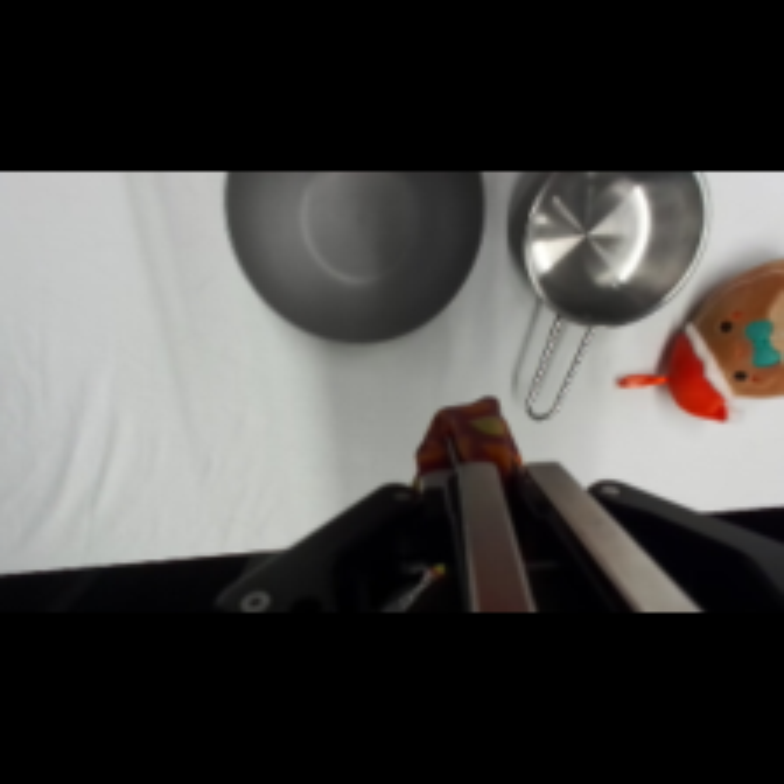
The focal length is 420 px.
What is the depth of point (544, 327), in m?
0.379
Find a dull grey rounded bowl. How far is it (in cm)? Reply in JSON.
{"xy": [351, 257], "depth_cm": 34.9}
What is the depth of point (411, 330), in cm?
31.3
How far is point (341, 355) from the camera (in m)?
0.381
